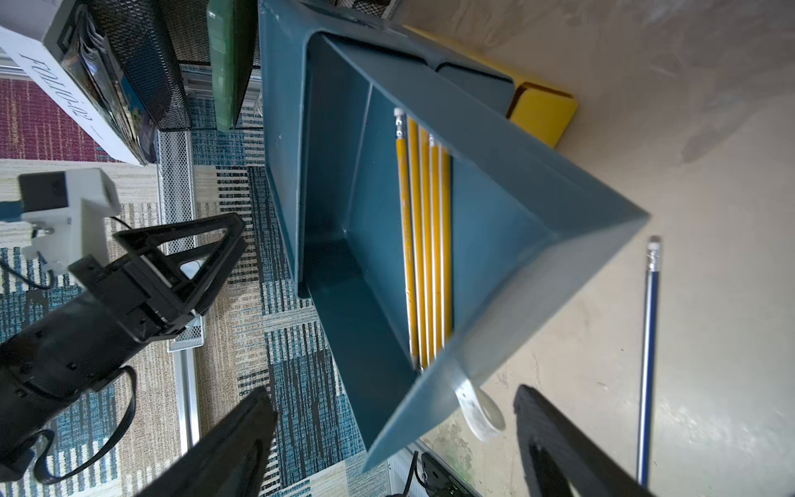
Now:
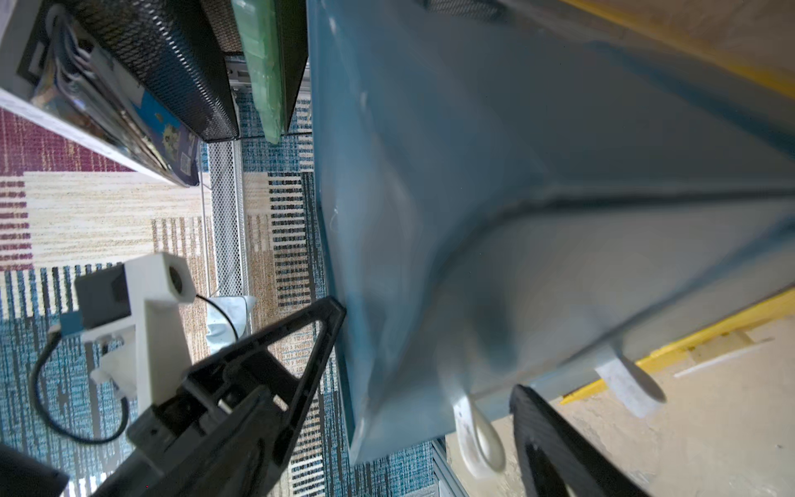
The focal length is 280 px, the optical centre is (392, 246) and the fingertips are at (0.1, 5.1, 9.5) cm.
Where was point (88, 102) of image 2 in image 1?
[98, 68]
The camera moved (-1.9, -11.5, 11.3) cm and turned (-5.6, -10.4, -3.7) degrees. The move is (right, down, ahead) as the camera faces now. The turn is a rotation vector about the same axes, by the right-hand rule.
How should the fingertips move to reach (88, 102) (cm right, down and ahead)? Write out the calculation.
Match in image 1: (98, 68)
Lens distortion: small
Corrected for the turn = (98, 68) rotated by (5.6, 10.4, 3.7) degrees = (185, 42)
Shift in x = 185 - 88 = 97 px
Pixels from centre = 185 - 392 = -207 px
Depth = (focal length * move right - pixels from centre * move ahead) / shift = (280 * (-1.9) - (-207) * 11.3) / 97 = (-532 - (-2339.1)) / 97 = 1807.1 / 97 = 18.6 cm
Right of the camera ~ -20.3 cm
Down from the camera ~ -9.0 cm
From the fingertips = (right, down, depth) - fingertips = (-20.3, -9.0, 18.6) - (0.1, 5.1, 9.5) = (-20.4, -14.1, 9.1) cm
Would the fingertips close on that exact spot? no
